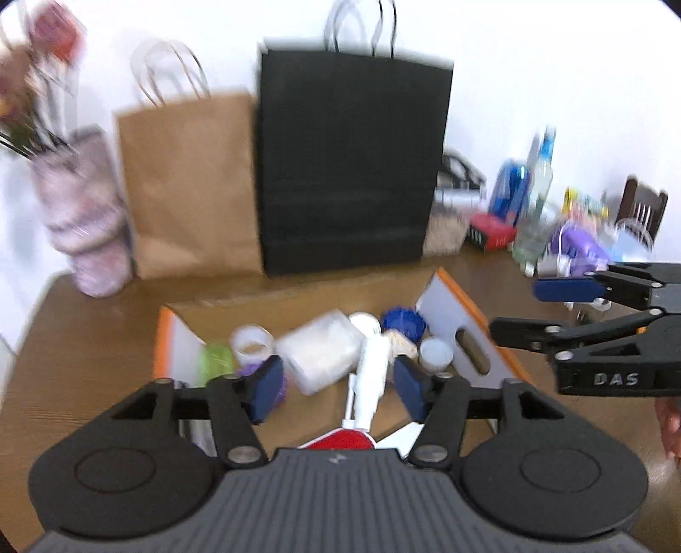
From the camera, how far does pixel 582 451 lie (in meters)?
0.047

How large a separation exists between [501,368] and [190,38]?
1.866 feet

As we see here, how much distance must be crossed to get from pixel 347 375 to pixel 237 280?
0.224 meters

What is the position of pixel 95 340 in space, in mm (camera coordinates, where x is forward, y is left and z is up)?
(331, 330, -76)

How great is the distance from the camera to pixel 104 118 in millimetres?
327

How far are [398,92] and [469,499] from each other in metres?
0.416

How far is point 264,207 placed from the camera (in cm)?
39.9

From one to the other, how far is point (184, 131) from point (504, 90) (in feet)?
1.853

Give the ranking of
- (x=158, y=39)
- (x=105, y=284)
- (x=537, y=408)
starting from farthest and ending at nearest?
(x=105, y=284) → (x=158, y=39) → (x=537, y=408)

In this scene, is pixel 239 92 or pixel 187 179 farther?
pixel 187 179

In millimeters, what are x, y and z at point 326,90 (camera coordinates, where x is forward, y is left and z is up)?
(328, 16, 230)

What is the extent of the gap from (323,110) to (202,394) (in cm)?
35.2

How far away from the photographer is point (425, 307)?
0.408 metres

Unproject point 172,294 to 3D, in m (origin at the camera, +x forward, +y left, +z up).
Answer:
(0.417, 0.244, -0.015)

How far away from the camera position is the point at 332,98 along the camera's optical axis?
1.099 feet

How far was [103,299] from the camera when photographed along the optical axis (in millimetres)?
393

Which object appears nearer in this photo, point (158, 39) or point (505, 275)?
point (158, 39)

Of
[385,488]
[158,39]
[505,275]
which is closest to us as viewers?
[385,488]

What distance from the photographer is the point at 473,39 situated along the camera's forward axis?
0.395 meters

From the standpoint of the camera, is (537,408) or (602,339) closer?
(537,408)

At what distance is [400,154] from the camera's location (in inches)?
15.72

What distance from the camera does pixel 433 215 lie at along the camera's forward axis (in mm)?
496

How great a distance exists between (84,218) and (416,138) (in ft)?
1.509
